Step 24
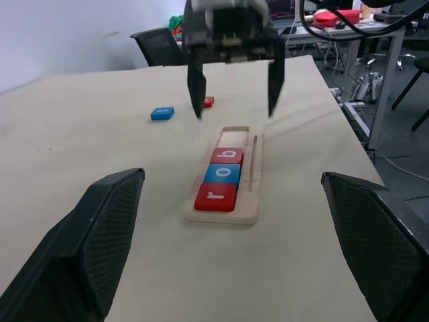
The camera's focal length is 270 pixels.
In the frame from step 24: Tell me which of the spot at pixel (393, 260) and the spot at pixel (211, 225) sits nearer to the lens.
spot at pixel (393, 260)

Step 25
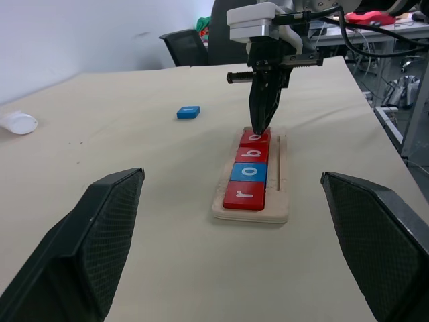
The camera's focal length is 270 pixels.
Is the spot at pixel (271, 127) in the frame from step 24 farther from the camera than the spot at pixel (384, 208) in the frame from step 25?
yes

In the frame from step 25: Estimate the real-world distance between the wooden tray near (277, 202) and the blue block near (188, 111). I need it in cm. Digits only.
25.3

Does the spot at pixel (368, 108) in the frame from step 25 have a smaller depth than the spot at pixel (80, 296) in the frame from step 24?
no

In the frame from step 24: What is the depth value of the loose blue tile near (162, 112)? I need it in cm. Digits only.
42.7

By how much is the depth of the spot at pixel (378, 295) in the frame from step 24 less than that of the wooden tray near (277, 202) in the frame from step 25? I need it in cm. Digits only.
15.6

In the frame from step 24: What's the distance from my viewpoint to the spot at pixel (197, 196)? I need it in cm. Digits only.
23.8

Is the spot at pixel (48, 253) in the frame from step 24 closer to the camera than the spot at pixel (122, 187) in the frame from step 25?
yes

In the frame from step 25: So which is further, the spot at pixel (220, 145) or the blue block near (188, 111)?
blue block near (188, 111)

